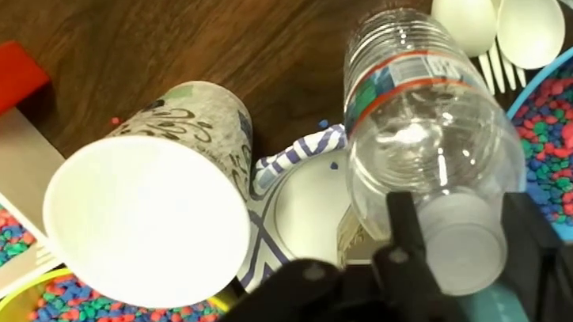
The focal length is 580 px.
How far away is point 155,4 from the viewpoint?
340 mm

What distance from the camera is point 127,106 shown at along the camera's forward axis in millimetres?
369

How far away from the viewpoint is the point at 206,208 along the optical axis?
0.259 m

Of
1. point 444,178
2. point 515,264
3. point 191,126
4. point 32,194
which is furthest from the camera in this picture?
point 32,194

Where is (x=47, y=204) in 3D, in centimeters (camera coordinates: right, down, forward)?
(-10.1, 1.9, 26.3)

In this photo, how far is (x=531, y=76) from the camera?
330mm

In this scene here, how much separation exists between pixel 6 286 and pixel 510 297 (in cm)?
29.8

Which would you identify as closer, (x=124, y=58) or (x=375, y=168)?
(x=375, y=168)

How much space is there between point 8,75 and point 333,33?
0.587 ft

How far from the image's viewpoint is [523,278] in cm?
14.3

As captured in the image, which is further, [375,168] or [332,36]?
[332,36]

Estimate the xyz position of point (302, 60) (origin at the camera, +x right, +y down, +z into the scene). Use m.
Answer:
(0.010, -0.060, 0.347)

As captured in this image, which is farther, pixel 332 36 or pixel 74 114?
pixel 74 114

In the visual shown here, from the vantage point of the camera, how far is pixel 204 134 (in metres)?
0.275

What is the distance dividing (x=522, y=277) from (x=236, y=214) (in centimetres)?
14.1

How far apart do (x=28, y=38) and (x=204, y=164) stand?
0.561 feet

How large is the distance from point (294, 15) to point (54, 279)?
0.217 m

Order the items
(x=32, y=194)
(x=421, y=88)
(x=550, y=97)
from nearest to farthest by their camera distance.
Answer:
(x=421, y=88) < (x=550, y=97) < (x=32, y=194)

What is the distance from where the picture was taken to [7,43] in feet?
1.145

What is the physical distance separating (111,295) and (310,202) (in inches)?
5.82

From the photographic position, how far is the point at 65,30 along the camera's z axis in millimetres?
352

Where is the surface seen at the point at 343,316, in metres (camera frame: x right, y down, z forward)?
(0.012, 0.032, 0.118)

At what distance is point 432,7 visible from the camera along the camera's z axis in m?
0.323
